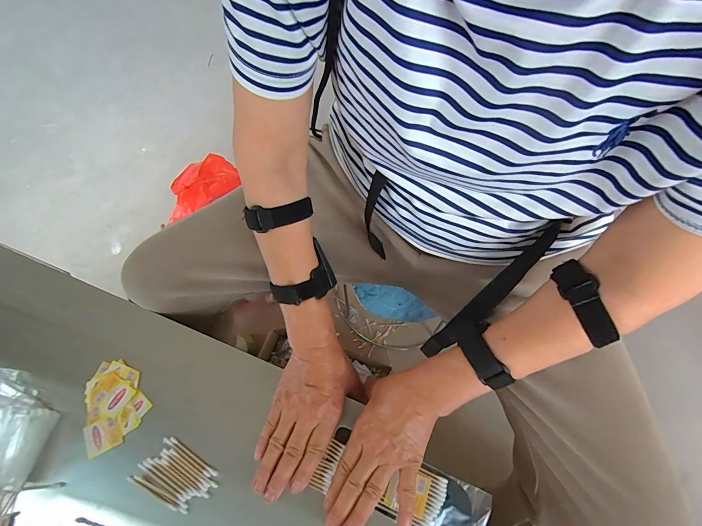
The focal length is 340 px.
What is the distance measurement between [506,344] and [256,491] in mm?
310

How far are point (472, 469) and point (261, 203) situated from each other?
0.84 meters

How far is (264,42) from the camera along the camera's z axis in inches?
9.19

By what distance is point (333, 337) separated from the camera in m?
0.41

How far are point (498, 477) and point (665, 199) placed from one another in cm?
80.8

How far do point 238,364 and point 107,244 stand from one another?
2.903 ft

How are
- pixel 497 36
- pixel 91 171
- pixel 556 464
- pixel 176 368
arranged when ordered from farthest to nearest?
1. pixel 91 171
2. pixel 176 368
3. pixel 556 464
4. pixel 497 36

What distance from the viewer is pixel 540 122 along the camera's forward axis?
19.9 centimetres

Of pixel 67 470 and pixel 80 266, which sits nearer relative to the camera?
pixel 67 470

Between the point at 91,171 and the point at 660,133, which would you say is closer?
the point at 660,133

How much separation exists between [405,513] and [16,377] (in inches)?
20.40

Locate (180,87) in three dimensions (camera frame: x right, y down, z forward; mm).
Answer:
(-697, -717, 1402)

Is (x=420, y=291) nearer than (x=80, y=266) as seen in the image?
Yes

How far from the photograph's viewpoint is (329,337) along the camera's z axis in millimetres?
404

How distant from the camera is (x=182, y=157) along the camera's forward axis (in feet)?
4.19

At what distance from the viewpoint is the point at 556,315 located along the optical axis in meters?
0.28

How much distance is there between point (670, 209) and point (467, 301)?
225mm

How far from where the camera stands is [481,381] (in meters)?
0.32

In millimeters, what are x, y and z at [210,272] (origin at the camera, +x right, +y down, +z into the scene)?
(-184, 13, 450)

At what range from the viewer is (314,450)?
0.39 meters

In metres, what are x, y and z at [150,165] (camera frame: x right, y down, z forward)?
(-0.728, -0.355, 1.241)

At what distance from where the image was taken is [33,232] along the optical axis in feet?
3.60

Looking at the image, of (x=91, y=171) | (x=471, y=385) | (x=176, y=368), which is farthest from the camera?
(x=91, y=171)
